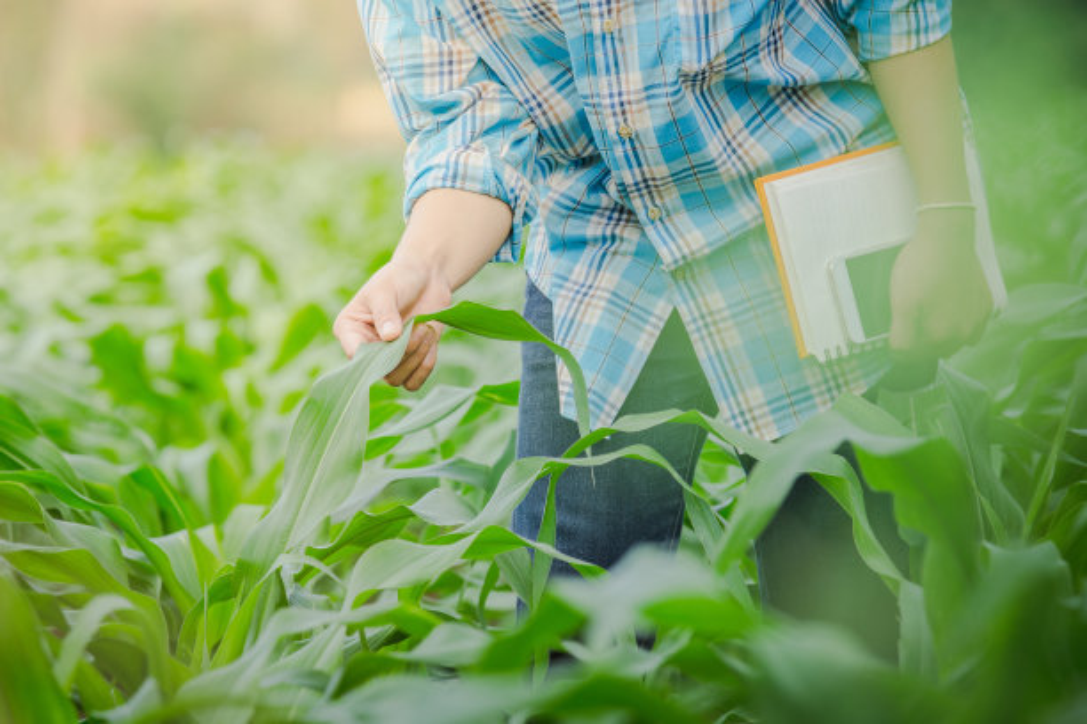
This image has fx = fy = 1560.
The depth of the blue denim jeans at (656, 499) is 1775 mm.
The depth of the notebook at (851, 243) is 1685 mm.
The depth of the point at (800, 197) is 1646 mm.
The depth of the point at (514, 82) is 1742 mm.
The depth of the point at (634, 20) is 1615 mm.
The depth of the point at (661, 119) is 1631 mm.
